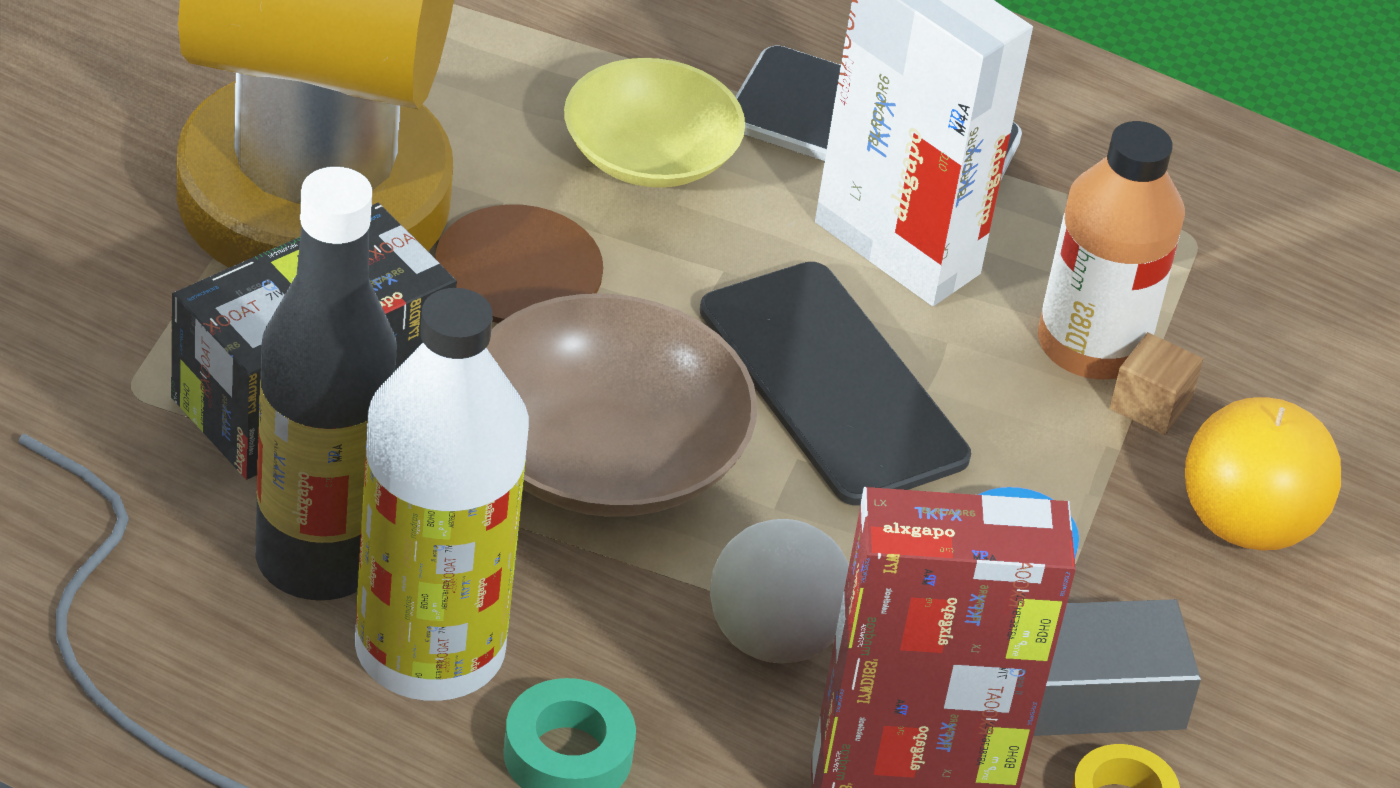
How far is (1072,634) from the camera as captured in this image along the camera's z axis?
1.790 meters

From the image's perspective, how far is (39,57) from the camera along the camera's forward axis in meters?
2.055

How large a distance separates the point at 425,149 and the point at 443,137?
0.014 metres

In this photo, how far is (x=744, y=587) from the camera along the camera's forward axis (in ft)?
5.802

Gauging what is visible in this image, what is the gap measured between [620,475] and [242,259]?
8.93 inches

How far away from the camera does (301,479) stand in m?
1.752

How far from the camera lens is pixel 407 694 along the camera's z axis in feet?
5.813

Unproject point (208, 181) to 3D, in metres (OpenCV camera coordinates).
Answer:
(-0.246, -0.106, 1.949)

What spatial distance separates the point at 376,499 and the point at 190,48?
11.58 inches

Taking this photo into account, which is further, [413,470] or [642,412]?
[642,412]

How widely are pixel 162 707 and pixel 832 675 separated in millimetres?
305

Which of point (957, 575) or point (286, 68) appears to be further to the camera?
point (286, 68)

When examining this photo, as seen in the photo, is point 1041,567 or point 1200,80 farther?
point 1200,80

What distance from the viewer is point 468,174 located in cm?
202.4

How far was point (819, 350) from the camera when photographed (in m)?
1.947

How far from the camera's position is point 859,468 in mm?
1892

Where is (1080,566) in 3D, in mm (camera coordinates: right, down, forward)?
(183, 83, 1873)
